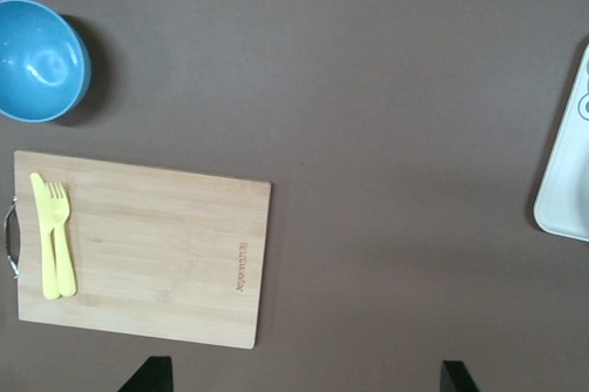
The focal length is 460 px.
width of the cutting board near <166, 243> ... 12.9 inches
